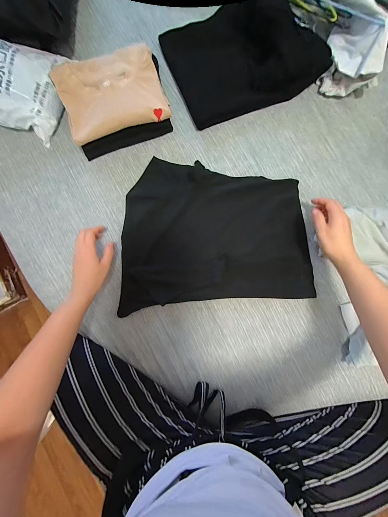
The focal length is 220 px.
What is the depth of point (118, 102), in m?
0.458
